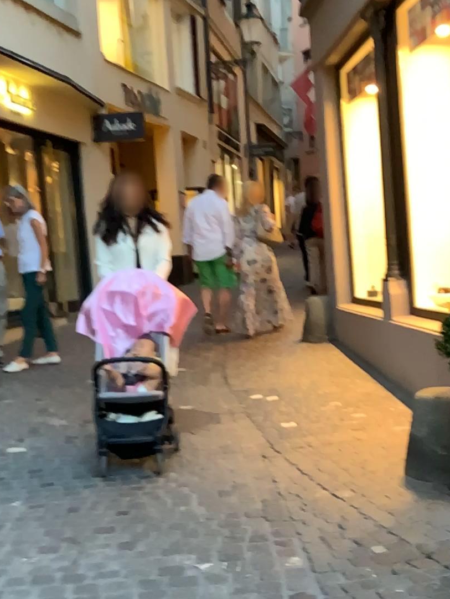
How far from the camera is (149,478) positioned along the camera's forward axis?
15.4ft

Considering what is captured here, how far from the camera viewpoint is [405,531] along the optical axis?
12.1ft

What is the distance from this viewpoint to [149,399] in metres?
4.86

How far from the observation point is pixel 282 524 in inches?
153

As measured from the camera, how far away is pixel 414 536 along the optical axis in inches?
143

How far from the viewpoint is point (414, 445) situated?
14.8ft

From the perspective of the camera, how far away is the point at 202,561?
3499 mm

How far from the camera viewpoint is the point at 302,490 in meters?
4.35

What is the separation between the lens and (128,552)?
3.63 m
